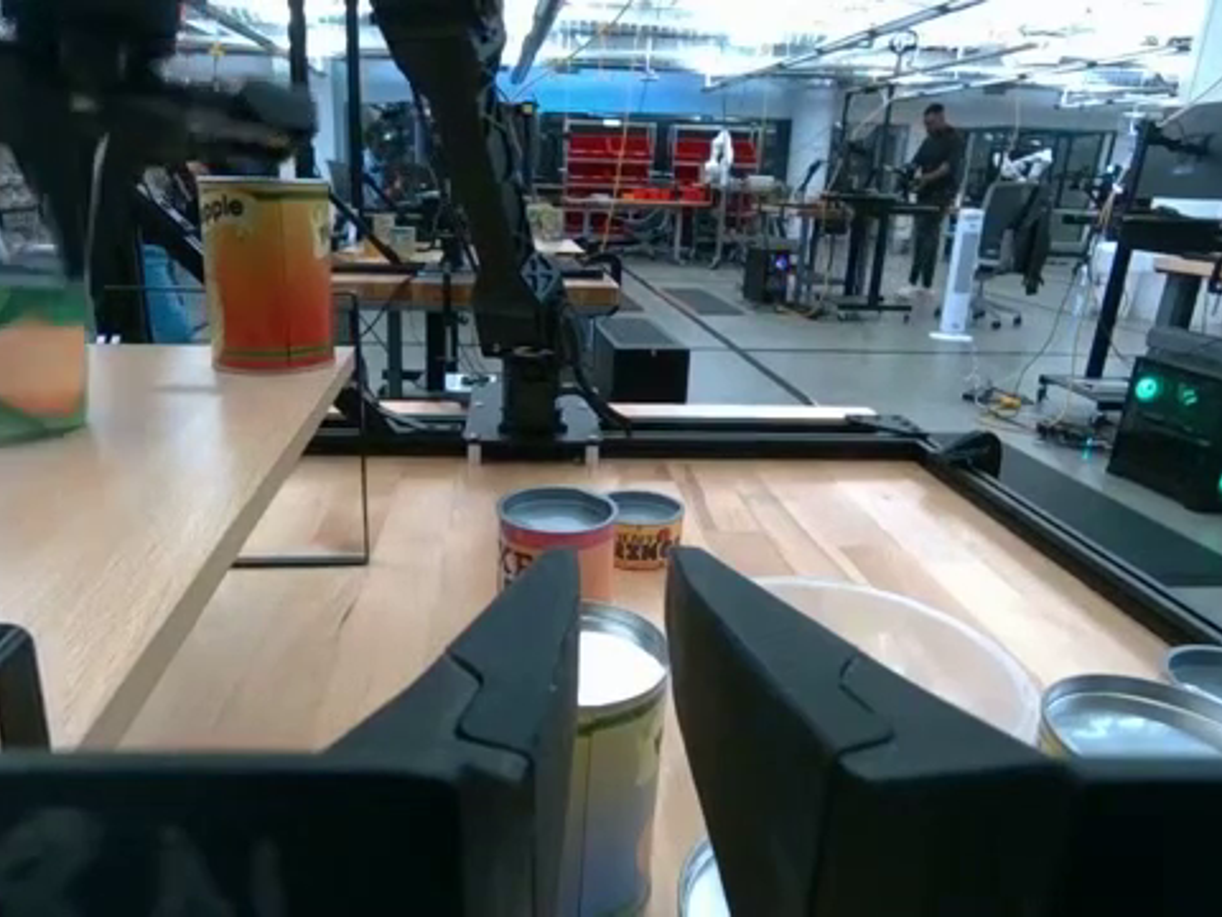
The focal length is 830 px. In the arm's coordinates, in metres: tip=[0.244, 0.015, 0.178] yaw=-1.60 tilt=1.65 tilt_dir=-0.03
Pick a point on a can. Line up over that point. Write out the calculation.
Can: at (266, 215)
Spot straight below the gripper: (617, 915)
Error right in the image ≈ -0.154 m
Error up in the image ≈ 0.336 m
Image right, in the arm's axes = (cos(yaw), sin(yaw)) = (cos(-1.60), sin(-1.60)) = (-0.029, -1.000)
Image up, in the arm's axes = (-sin(yaw), cos(yaw)) = (1.000, -0.029)
Move = error right · image right + error up · image up = -0.154 · (-0.029, -1.000) + 0.336 · (1.000, -0.029) = (0.340, 0.144) m
New position = tip + move = (0.244, 0.015) + (0.340, 0.144) = (0.584, 0.159) m
Length of the move = √(0.340² + 0.144²) = 0.369 m
Already lined up (within 0.02 m)? 0.369 ≥ 0.02, so no
